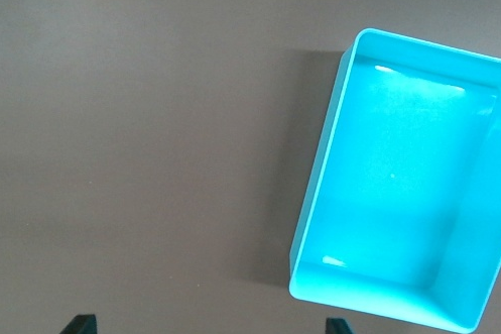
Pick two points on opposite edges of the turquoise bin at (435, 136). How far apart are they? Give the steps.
Actual size ≈ 32.0 cm
Edges: (389, 317), (459, 49)
Size in pixels = √((459 − 389)² + (317 − 49)²) = 277 px
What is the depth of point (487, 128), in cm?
52.9
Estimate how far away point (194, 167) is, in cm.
54.7
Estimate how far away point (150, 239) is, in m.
0.570
